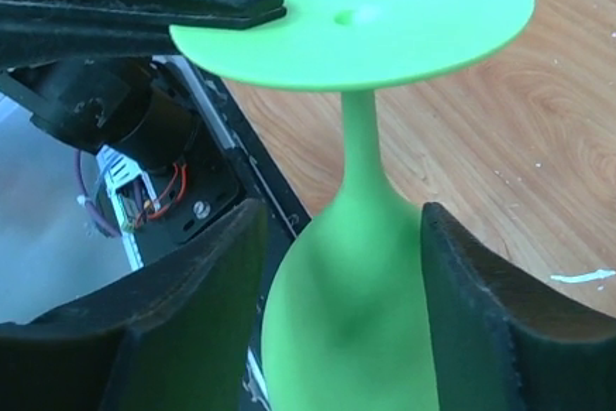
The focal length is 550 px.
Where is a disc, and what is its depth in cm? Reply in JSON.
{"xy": [379, 14], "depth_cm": 11.3}
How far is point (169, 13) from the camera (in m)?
0.109
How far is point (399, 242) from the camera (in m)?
0.145
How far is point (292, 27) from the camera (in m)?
0.113
